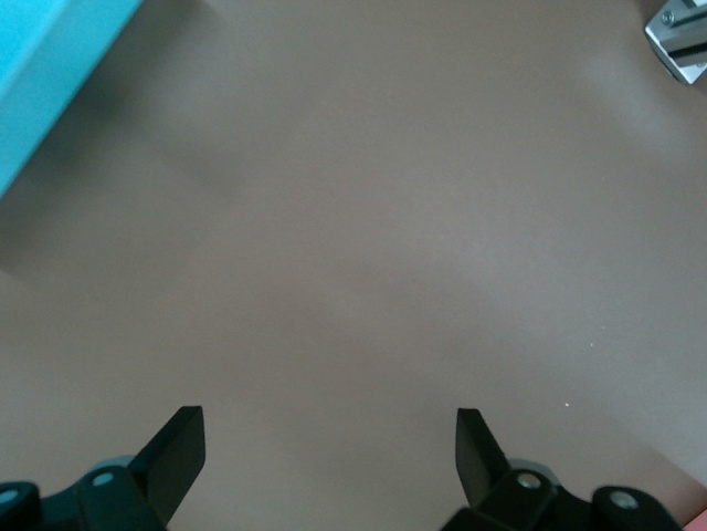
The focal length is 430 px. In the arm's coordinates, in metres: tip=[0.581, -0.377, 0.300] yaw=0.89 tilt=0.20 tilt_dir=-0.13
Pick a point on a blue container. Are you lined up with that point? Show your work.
Blue container: at (55, 41)
Going straight down, the gripper lands at: (317, 257)
Gap right in the picture ≈ -0.183 m
Gap up in the picture ≈ 0.188 m
Picture right, in the arm's axes = (cos(yaw), sin(yaw)) = (cos(0.89), sin(0.89)) = (0.629, 0.777)
Picture up, in the arm's axes = (-sin(yaw), cos(yaw)) = (-0.777, 0.629)
Move = gap right · picture right + gap up · picture up = -0.183 · (0.629, 0.777) + 0.188 · (-0.777, 0.629) = (-0.261, -0.024) m
Goal = tip + move = (0.581, -0.377) + (-0.261, -0.024) = (0.320, -0.401) m
Length of the move = √((-0.261)² + (-0.024)²) = 0.262 m
Lined up (within 0.02 m)? 0.262 ≥ 0.02, so no
